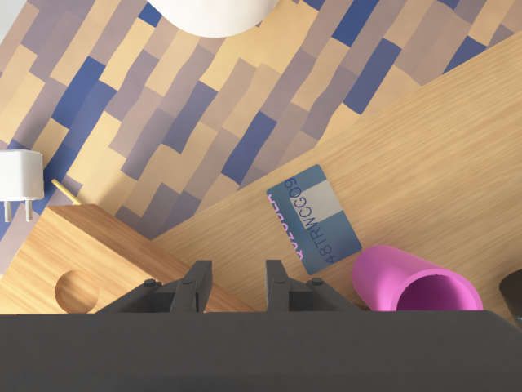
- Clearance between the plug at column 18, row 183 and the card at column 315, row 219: 8.0 inches
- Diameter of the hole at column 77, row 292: 1.3 inches
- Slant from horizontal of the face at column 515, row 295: 90 degrees
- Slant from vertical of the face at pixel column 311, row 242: 90 degrees
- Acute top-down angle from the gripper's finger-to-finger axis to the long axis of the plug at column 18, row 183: 88 degrees
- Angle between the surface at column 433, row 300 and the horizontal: 90 degrees
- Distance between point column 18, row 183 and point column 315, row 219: 10.0 inches
